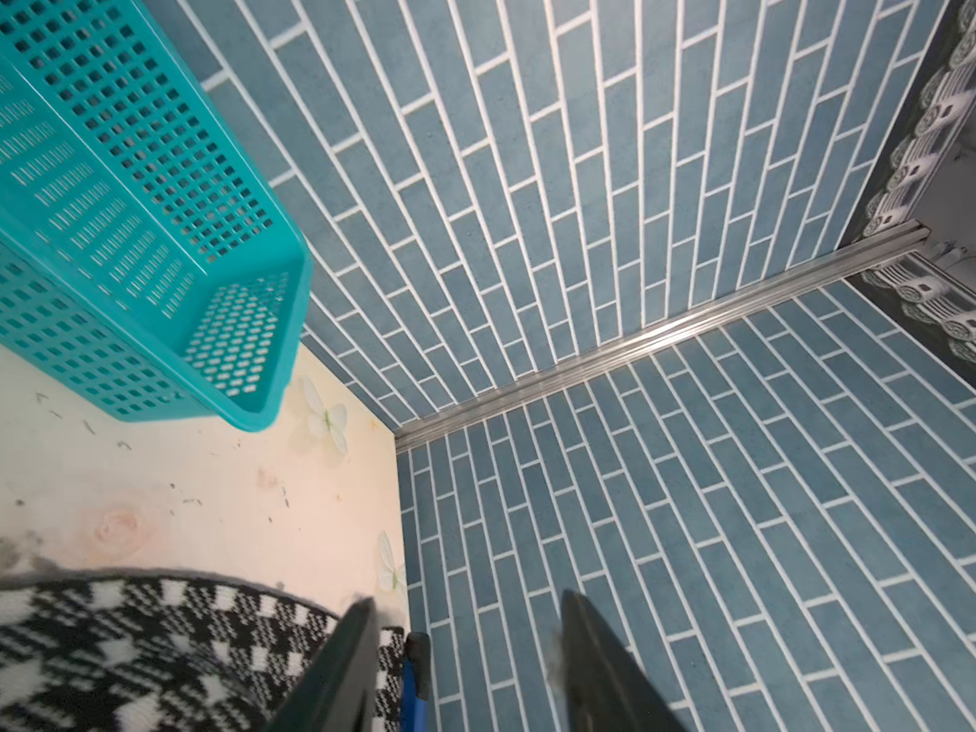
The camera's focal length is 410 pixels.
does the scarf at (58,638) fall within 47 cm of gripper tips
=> Yes
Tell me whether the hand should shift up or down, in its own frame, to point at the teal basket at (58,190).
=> Up
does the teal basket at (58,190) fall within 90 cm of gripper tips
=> Yes
